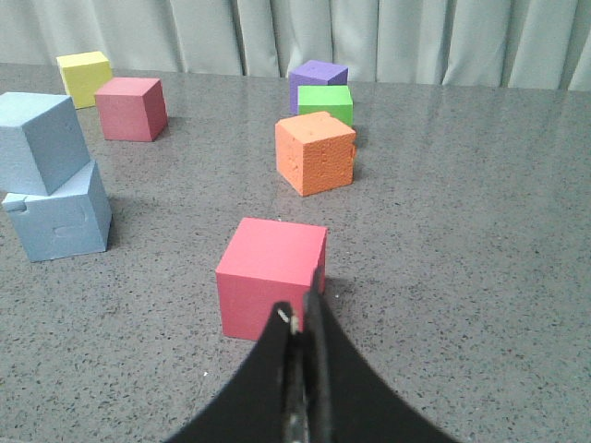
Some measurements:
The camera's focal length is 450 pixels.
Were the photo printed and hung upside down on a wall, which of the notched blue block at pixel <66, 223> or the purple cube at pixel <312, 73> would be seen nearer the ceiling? the notched blue block
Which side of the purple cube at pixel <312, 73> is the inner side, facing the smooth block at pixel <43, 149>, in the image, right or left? left
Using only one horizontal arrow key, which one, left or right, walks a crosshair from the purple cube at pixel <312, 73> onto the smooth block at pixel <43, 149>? left
